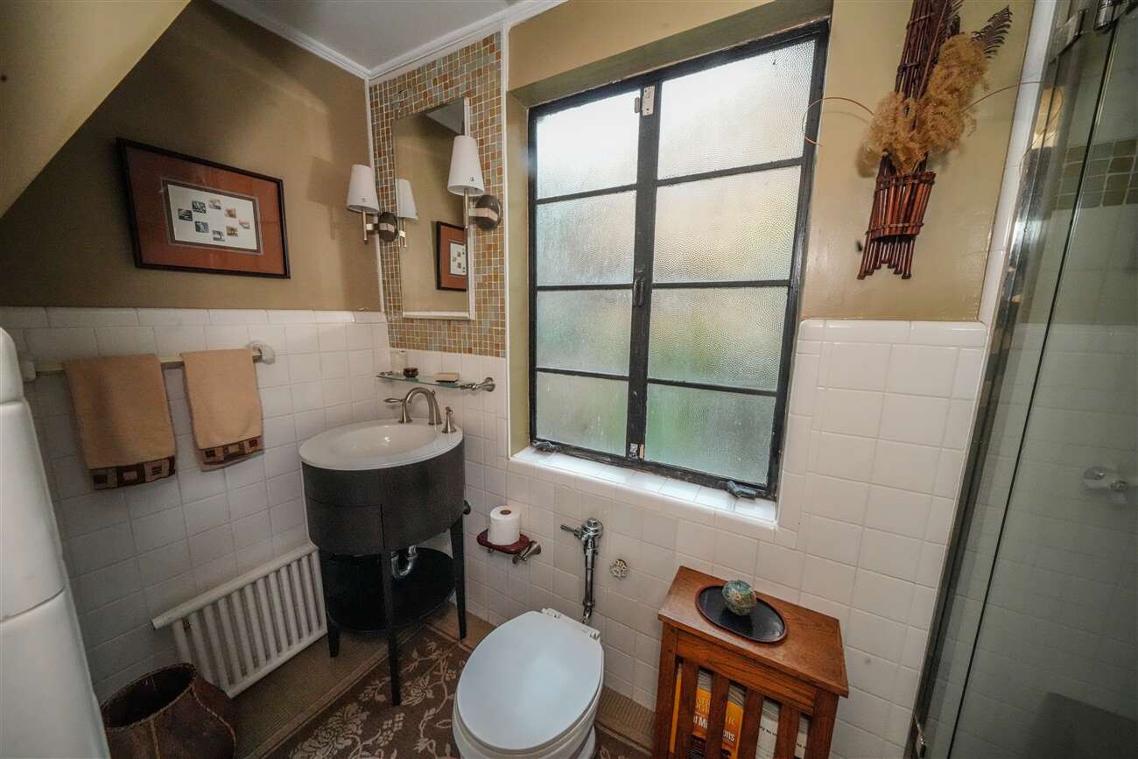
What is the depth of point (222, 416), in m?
1.181
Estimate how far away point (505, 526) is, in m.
1.341
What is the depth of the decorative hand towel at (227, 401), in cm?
120.3
